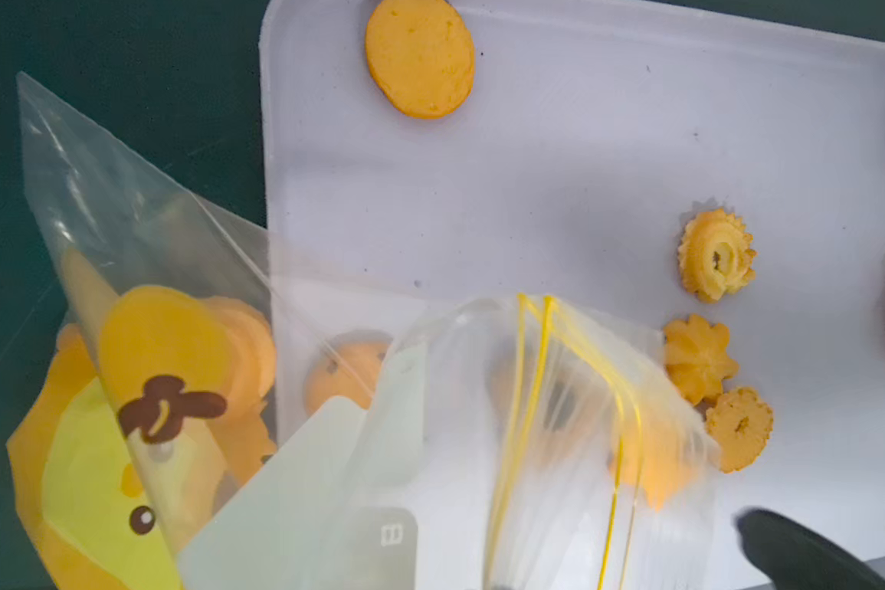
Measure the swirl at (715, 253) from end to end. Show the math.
Physical size ≈ 3.7 cm
Endpoints: (707, 212), (724, 295)
Size in the image = √((724 − 707)² + (295 − 212)²) = 85 px
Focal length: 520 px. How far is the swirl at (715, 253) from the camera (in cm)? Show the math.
Depth = focal length × physical size ÷ size in the image = 520 × 3.7 ÷ 85 = 22.6 cm
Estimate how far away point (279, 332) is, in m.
0.186
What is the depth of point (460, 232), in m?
0.207
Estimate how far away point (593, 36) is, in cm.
21.7
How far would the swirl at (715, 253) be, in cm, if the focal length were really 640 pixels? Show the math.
Depth = focal length × physical size ÷ size in the image = 640 × 3.7 ÷ 85 = 27.9 cm
